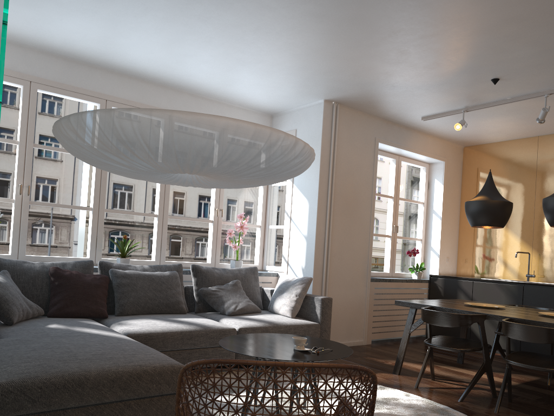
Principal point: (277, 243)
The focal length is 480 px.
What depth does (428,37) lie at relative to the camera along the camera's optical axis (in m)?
3.71

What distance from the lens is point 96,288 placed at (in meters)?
3.98

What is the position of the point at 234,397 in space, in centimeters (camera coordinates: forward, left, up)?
(150, 13, -48)

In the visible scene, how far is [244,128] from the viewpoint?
85.8 inches

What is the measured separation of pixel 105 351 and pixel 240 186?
124cm

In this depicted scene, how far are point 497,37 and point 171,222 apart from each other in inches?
2038

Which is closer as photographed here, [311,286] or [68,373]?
[68,373]

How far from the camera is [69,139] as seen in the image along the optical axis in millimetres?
2370

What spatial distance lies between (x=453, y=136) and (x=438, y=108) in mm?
1267

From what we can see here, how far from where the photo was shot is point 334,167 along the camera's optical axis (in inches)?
213

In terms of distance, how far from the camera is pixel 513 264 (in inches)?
252

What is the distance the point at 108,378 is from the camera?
2.37 m

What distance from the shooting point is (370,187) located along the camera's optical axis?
584 centimetres

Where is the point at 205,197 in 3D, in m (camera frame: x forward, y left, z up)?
(54.27, 8.07, 5.28)

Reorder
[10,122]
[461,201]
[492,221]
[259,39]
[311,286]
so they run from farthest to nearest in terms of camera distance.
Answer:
[10,122], [461,201], [311,286], [492,221], [259,39]

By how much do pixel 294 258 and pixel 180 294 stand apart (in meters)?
1.60

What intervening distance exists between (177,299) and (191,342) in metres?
0.73

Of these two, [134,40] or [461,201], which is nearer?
[134,40]

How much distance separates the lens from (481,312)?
3.83m

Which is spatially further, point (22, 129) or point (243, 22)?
point (22, 129)

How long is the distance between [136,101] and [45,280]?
216 centimetres

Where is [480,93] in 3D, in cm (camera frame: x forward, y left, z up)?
(485, -206, 152)

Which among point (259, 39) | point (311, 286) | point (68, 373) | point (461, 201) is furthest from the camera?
point (461, 201)
